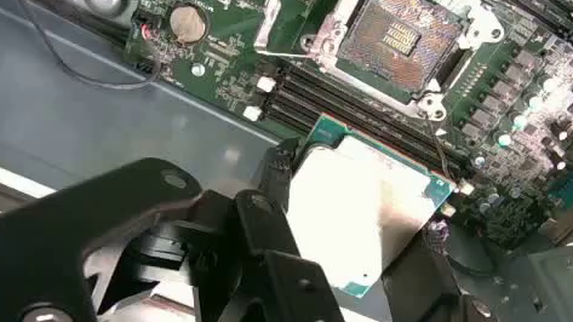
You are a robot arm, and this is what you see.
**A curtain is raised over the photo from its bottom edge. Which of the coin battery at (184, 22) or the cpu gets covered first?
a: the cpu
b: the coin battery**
a: the cpu

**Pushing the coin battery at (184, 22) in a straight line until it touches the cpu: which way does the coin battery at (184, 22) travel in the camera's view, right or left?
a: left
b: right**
b: right

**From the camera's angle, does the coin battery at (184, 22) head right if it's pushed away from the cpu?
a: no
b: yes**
a: no

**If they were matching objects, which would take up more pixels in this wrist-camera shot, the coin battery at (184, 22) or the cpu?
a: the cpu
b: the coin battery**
a: the cpu

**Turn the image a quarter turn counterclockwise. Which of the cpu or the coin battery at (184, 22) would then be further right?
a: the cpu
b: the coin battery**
a: the cpu

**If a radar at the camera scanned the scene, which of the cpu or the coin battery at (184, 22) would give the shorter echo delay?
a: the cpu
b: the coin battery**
a: the cpu

